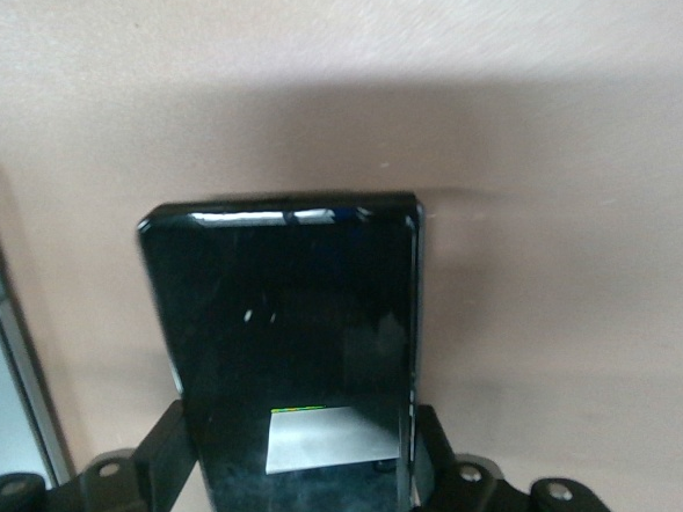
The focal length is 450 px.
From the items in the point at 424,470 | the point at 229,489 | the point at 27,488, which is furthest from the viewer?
the point at 229,489

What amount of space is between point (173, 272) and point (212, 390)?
0.040 metres

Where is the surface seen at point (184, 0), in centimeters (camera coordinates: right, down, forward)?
(-4.1, -6.6, 11.5)

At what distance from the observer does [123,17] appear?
0.120 m

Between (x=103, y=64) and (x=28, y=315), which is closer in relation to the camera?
(x=103, y=64)

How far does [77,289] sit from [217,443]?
0.073m

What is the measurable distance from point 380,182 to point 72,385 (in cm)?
14.5

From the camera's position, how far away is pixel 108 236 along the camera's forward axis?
14.6 cm

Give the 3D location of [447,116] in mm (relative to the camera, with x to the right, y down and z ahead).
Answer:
(27, -36, 115)

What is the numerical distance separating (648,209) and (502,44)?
0.186 ft

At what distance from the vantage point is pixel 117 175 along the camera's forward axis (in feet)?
0.449

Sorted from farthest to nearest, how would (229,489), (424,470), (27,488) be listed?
(229,489)
(424,470)
(27,488)

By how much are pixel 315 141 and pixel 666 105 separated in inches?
3.38

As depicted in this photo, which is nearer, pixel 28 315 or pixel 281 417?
pixel 281 417

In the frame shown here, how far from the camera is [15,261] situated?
15.6cm

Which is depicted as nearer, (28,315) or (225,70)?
(225,70)

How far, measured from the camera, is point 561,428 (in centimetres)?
14.3

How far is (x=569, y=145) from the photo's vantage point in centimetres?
11.3

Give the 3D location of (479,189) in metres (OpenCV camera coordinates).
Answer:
(0.037, -0.018, 0.121)

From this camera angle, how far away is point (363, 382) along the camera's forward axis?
0.423 feet

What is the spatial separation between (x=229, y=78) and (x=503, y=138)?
0.074 m

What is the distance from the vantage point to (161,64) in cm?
12.2

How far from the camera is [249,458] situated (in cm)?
14.3
